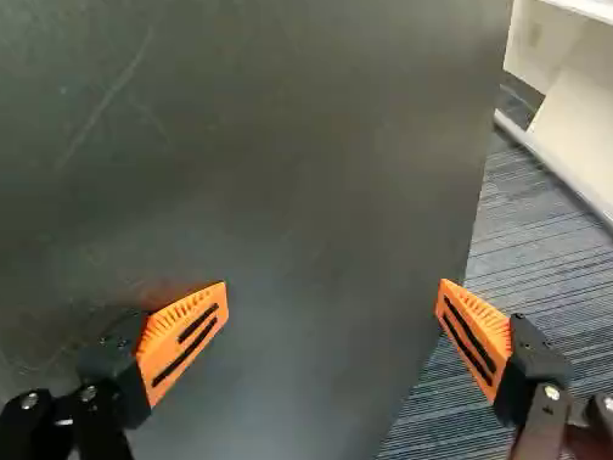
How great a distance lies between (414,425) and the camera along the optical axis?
832mm

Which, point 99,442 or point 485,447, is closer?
point 99,442

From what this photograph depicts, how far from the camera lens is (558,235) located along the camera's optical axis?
104.1 cm

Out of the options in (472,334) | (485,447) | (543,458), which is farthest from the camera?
(485,447)

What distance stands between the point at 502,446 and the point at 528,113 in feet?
5.14

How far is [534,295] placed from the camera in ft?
3.09

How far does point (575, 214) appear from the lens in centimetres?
106.6

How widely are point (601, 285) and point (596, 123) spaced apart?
0.58 m

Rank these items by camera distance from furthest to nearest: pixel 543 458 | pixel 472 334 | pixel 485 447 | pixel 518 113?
pixel 518 113 > pixel 485 447 > pixel 472 334 > pixel 543 458

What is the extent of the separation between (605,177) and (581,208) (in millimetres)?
145

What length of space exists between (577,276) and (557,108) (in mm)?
714

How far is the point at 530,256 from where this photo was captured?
1.03 m

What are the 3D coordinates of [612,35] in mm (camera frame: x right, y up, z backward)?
(998, 634, -854)

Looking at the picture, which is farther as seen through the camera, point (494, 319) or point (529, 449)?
point (494, 319)

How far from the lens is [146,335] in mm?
135

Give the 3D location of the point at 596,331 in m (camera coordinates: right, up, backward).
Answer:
(0.880, -0.309, -0.830)

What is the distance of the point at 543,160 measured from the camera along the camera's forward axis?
3.860 feet

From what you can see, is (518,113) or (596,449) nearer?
(596,449)

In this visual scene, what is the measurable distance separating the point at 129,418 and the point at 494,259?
1.22 metres

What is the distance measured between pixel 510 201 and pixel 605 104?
1.454 feet

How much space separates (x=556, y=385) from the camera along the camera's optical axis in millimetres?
104

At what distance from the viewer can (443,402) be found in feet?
2.77

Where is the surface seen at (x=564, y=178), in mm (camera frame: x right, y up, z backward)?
(1026, 206, -1089)
